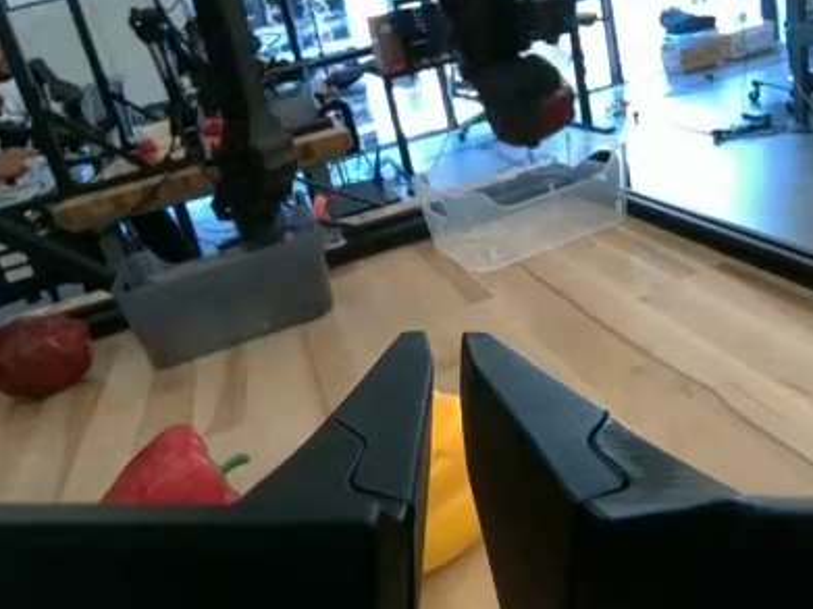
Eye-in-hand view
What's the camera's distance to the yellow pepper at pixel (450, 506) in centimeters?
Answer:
31.3 centimeters
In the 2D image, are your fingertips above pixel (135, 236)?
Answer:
no
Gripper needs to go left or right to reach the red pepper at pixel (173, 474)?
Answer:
left
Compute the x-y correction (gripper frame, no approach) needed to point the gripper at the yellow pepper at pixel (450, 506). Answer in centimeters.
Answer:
1.5 centimeters to the right and 16.1 centimeters down
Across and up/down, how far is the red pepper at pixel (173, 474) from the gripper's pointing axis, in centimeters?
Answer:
12.3 centimeters to the left and 16.9 centimeters down
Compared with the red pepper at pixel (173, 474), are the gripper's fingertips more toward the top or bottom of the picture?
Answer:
top
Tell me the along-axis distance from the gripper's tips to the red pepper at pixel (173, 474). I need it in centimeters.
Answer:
18.9 centimeters
